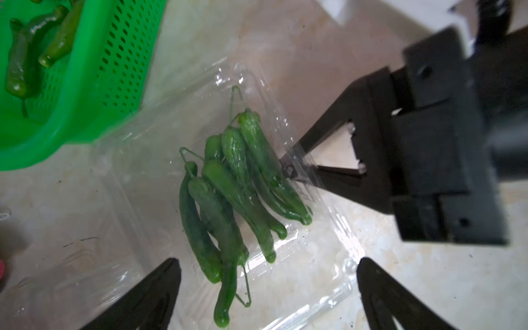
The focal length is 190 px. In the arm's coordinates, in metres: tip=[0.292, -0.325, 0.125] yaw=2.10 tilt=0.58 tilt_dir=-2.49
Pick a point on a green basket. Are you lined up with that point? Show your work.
Green basket: pixel (90, 94)
Going straight down, the gripper lands at: (270, 238)
Error right in the image ≈ -0.145 m
Error up in the image ≈ 0.108 m
Image right, in the arm's axes = (cos(yaw), sin(yaw)) = (cos(2.10), sin(2.10)) = (-0.505, 0.863)
Image up, in the arm's axes = (-sin(yaw), cos(yaw)) = (-0.863, -0.505)
Move = error right · image right + error up · image up = -0.145 · (-0.505, 0.863) + 0.108 · (-0.863, -0.505) = (-0.020, -0.180) m
Goal = tip + move = (0.292, -0.325) + (-0.020, -0.180) = (0.272, -0.505) m
Length of the move = √((-0.020)² + (-0.180)²) = 0.181 m
Lined up (within 0.02 m)? 0.181 ≥ 0.02, so no
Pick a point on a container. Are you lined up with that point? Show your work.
Container: pixel (297, 286)
Going straight down, the gripper lands at: (270, 238)
Error right in the image ≈ 0.026 m
Error up in the image ≈ -0.064 m
Image right, in the arm's axes = (cos(yaw), sin(yaw)) = (cos(2.10), sin(2.10)) = (-0.505, 0.863)
Image up, in the arm's axes = (-sin(yaw), cos(yaw)) = (-0.863, -0.505)
Move = error right · image right + error up · image up = 0.026 · (-0.505, 0.863) + (-0.064) · (-0.863, -0.505) = (0.042, 0.055) m
Goal = tip + move = (0.292, -0.325) + (0.042, 0.055) = (0.334, -0.270) m
Length of the move = √(0.042² + 0.055²) = 0.069 m
Lined up (within 0.02 m)? 0.069 ≥ 0.02, so no
